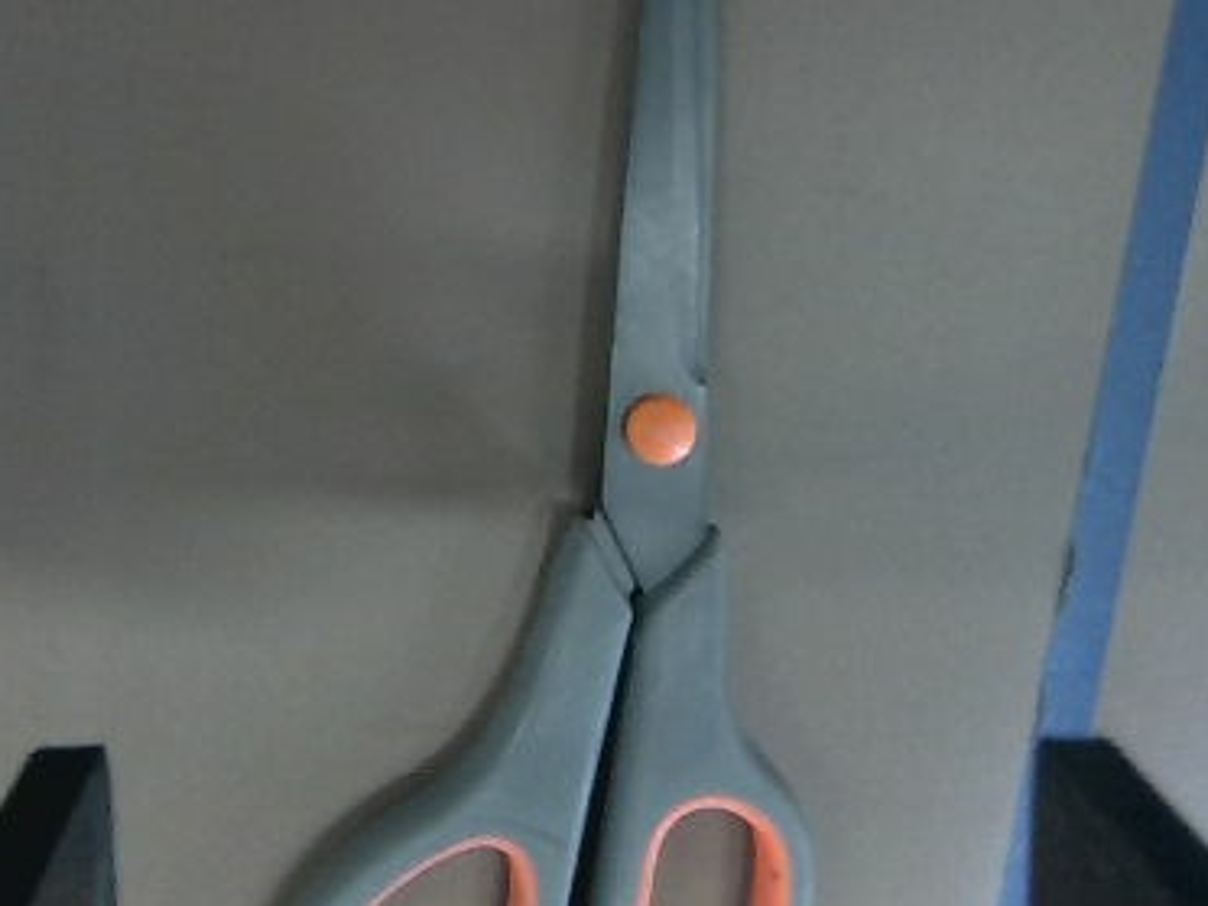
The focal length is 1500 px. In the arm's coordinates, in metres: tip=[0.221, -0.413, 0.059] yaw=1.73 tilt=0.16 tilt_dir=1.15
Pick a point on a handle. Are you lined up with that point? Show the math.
Handle: pixel (683, 761)
Spot straight below the gripper: (475, 558)
Offset right in the picture ≈ 0.030 m
Offset up in the picture ≈ -0.032 m
Picture right, in the arm's axes = (cos(yaw), sin(yaw)) = (cos(1.73), sin(1.73)) = (-0.159, 0.987)
Picture up, in the arm's axes = (-sin(yaw), cos(yaw)) = (-0.987, -0.159)
Move = offset right * picture right + offset up * picture up = 0.030 * (-0.159, 0.987) + (-0.032) * (-0.987, -0.159) = (0.027, 0.035) m
Target = tip + move = (0.221, -0.413) + (0.027, 0.035) = (0.248, -0.378) m
Distance to move = sqrt(0.027^2 + 0.035^2) = 0.044 m
Lined up (within 0.02 m)? 0.044 >= 0.02, so no
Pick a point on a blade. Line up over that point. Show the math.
Blade: pixel (654, 508)
Spot straight below the gripper: (475, 558)
Offset right in the picture ≈ 0.026 m
Offset up in the picture ≈ 0.006 m
Picture right, in the arm's axes = (cos(yaw), sin(yaw)) = (cos(1.73), sin(1.73)) = (-0.159, 0.987)
Picture up, in the arm's axes = (-sin(yaw), cos(yaw)) = (-0.987, -0.159)
Move = offset right * picture right + offset up * picture up = 0.026 * (-0.159, 0.987) + 0.006 * (-0.987, -0.159) = (-0.010, 0.025) m
Target = tip + move = (0.221, -0.413) + (-0.010, 0.025) = (0.211, -0.388) m
Distance to move = sqrt((-0.010)^2 + 0.025^2) = 0.027 m
Already lined up (within 0.02 m)? 0.027 >= 0.02, so no
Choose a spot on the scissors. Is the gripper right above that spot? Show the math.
Scissors: pixel (612, 738)
Spot straight below the gripper: (475, 558)
Offset right in the picture ≈ 0.020 m
Offset up in the picture ≈ -0.031 m
Picture right, in the arm's axes = (cos(yaw), sin(yaw)) = (cos(1.73), sin(1.73)) = (-0.159, 0.987)
Picture up, in the arm's axes = (-sin(yaw), cos(yaw)) = (-0.987, -0.159)
Move = offset right * picture right + offset up * picture up = 0.020 * (-0.159, 0.987) + (-0.031) * (-0.987, -0.159) = (0.027, 0.025) m
Target = tip + move = (0.221, -0.413) + (0.027, 0.025) = (0.248, -0.388) m
Distance to move = sqrt(0.027^2 + 0.025^2) = 0.037 m
Lined up (within 0.02 m)? 0.037 >= 0.02, so no
